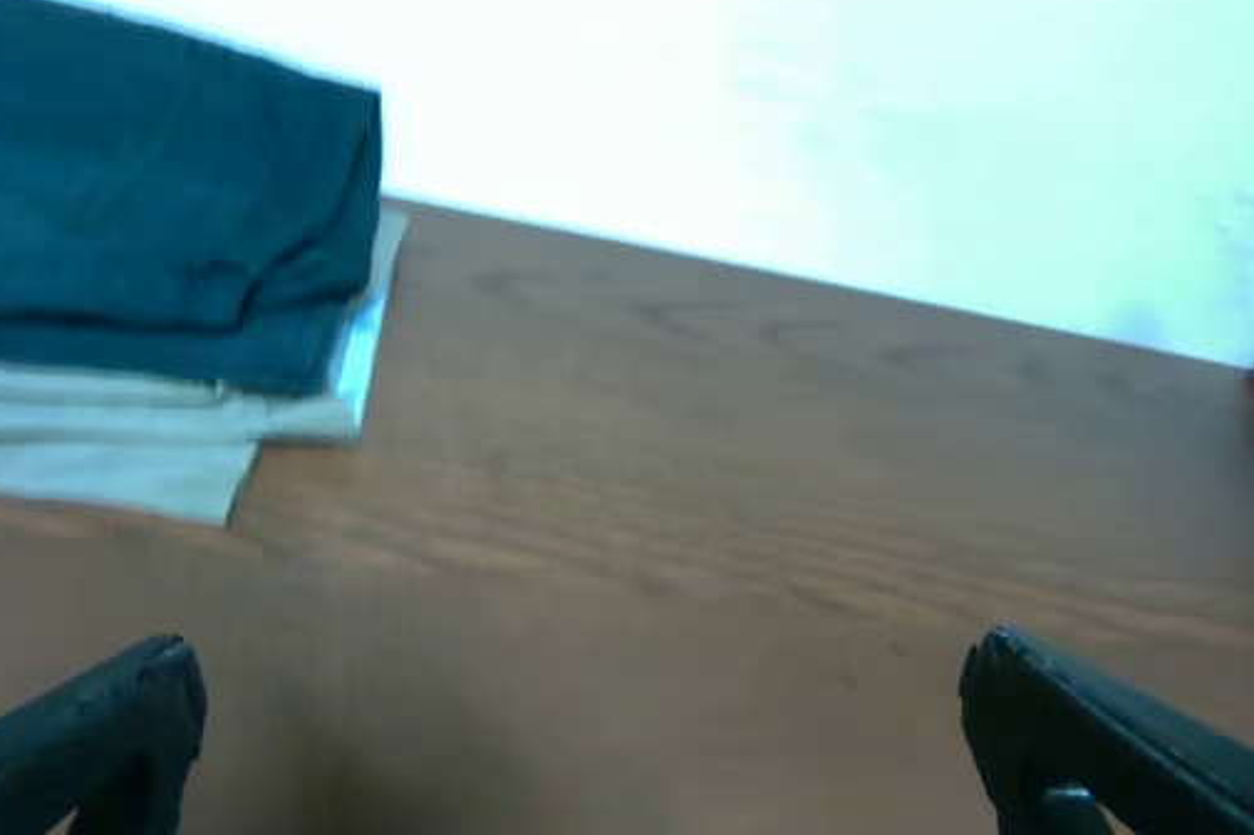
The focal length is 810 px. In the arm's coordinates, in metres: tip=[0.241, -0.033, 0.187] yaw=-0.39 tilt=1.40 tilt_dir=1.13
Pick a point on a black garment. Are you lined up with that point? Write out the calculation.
Black garment: pixel (87, 187)
Where the gripper would land if it went straight down: below the image
Error right in the image ≈ -0.214 m
Error up in the image ≈ 0.311 m
Image right, in the arm's axes = (cos(yaw), sin(yaw)) = (cos(-0.39), sin(-0.39)) = (0.925, -0.380)
Image up, in the arm's axes = (-sin(yaw), cos(yaw)) = (0.380, 0.925)
Move = error right * image right + error up * image up = -0.214 * (0.925, -0.380) + 0.311 * (0.380, 0.925) = (-0.080, 0.369) m
Goal = tip + move = (0.241, -0.033) + (-0.080, 0.369) = (0.161, 0.336) m
Length of the move = sqrt((-0.080)^2 + 0.369^2) = 0.378 m
Lined up (within 0.02 m)? 0.378 >= 0.02, so no
